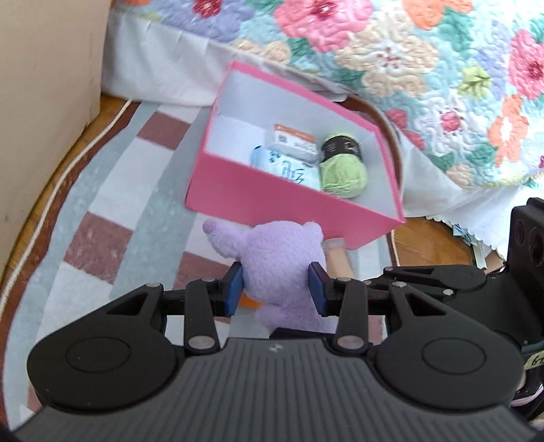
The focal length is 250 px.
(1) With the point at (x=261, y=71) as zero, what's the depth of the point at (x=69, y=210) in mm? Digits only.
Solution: -118
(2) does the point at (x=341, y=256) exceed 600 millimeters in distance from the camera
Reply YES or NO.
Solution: NO
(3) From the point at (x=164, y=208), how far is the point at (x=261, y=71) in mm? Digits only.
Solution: 242
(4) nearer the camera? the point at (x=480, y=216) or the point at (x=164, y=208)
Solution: point at (x=164, y=208)
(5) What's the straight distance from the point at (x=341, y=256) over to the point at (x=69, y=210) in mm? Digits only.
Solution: 357
